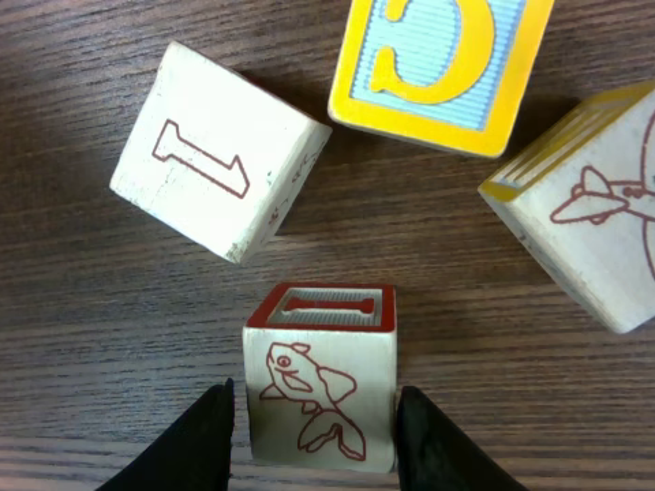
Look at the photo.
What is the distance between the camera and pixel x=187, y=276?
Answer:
11.6 centimeters
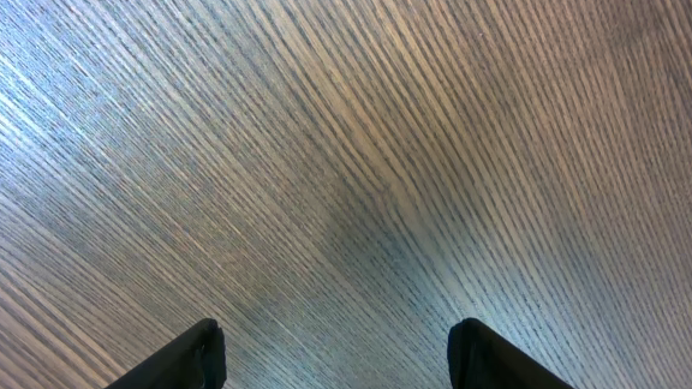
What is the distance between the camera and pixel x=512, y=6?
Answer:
11.4 centimeters
